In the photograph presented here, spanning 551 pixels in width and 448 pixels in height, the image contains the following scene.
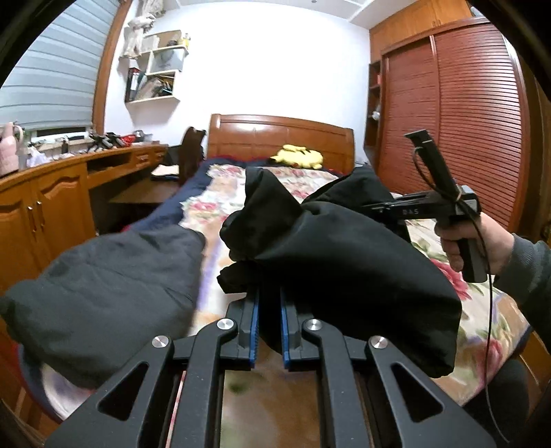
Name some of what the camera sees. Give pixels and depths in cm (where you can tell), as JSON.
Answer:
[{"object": "long desk", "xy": [52, 193]}, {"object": "black jacket", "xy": [344, 262], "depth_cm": 9.0}, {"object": "yellow plush toy", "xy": [298, 157], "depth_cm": 173.9}, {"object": "floral bedspread", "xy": [220, 203], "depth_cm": 83.9}, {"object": "red slatted wardrobe", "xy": [465, 121]}, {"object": "wall shelf", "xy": [152, 76], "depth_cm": 132.9}]

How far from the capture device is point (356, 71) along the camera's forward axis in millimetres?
1669

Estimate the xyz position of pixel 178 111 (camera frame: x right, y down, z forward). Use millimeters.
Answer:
(-885, -1166, 1678)

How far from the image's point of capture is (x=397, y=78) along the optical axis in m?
1.222

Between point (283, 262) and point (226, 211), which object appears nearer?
point (283, 262)

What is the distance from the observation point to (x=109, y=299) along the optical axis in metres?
0.201

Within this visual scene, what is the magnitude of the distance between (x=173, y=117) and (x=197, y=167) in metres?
0.763

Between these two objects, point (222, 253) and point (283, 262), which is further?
point (222, 253)

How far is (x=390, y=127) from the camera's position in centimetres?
149.3

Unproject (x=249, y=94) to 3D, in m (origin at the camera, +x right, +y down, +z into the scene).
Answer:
(-0.201, -1.306, 1.709)

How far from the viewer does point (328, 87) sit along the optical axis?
1.744 meters

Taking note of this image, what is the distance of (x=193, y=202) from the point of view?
0.824m

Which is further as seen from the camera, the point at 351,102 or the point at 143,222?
the point at 351,102

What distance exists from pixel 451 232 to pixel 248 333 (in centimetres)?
26.9

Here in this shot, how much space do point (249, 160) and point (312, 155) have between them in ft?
1.816

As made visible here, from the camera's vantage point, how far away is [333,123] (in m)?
1.897

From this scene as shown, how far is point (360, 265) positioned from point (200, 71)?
224.5 centimetres

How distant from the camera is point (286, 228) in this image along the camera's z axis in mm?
101
